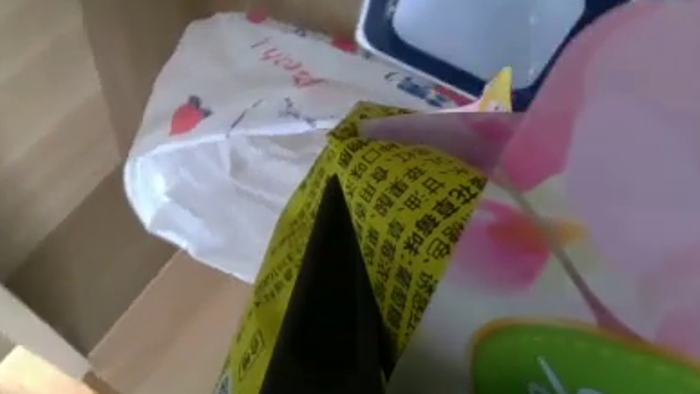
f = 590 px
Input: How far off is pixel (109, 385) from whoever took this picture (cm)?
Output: 71.1 cm.
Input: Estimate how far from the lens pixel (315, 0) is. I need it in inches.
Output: 14.5 in.
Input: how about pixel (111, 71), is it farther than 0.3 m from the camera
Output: Yes.
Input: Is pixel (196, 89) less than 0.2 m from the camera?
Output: No.
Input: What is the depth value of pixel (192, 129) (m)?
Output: 0.351 m.
